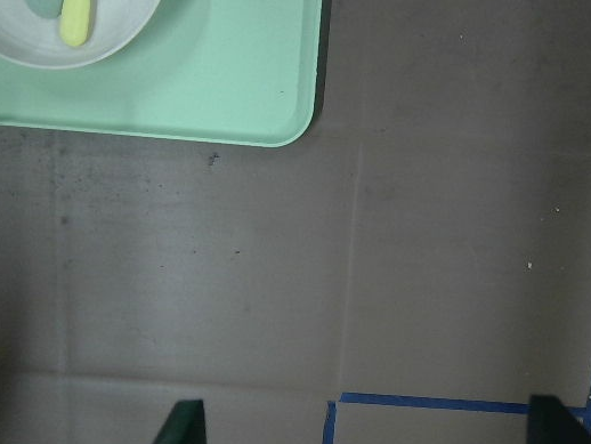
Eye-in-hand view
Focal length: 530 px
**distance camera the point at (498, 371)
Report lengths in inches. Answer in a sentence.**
The depth is 18.3 inches.

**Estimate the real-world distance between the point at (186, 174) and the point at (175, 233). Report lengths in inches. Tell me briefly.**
2.1 inches

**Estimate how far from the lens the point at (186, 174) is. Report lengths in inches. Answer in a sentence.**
The depth is 17.6 inches.

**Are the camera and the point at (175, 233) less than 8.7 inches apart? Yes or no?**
no

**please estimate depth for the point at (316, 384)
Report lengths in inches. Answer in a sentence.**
The camera is 18.8 inches from the point at (316, 384).

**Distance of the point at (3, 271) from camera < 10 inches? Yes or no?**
no

